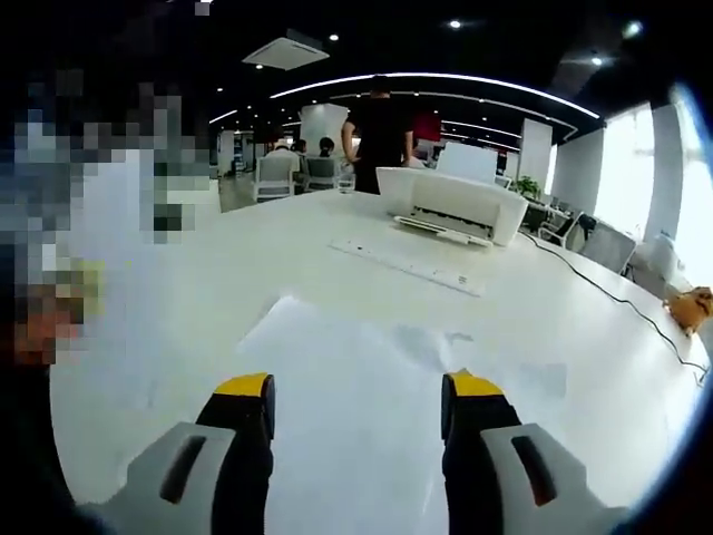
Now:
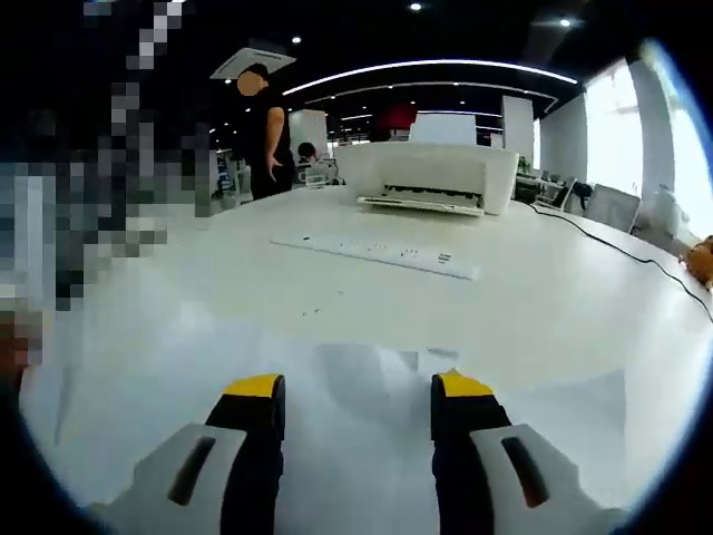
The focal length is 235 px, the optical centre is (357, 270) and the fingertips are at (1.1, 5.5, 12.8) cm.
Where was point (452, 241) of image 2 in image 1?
[465, 263]
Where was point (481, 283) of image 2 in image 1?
[486, 301]
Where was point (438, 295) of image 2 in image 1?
[455, 306]
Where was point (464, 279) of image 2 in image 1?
[472, 296]
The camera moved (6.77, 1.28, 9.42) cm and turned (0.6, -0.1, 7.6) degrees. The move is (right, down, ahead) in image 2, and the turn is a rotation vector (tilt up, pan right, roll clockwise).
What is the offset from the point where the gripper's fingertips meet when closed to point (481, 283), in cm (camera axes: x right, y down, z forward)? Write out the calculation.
In image 1: (486, 301)
Lens distortion: too large to triangulate
Depth ≈ 20.8 cm
Right of the camera ≈ 12.2 cm
Down from the camera ≈ 1.3 cm
From the fingertips = (right, down, depth) - fingertips = (12.2, 1.3, 20.8) - (1.1, 5.5, 12.8) = (11.1, -4.2, 8.0) cm
Would the fingertips close on that exact spot? no
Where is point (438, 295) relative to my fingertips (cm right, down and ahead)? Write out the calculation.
In image 1: (455, 306)
Lens distortion: too large to triangulate
Depth ≈ 19.6 cm
Right of the camera ≈ 7.1 cm
Down from the camera ≈ 2.2 cm
From the fingertips = (right, down, depth) - fingertips = (7.1, 2.2, 19.6) - (1.1, 5.5, 12.8) = (6.0, -3.3, 6.8) cm
Would the fingertips close on that exact spot? no
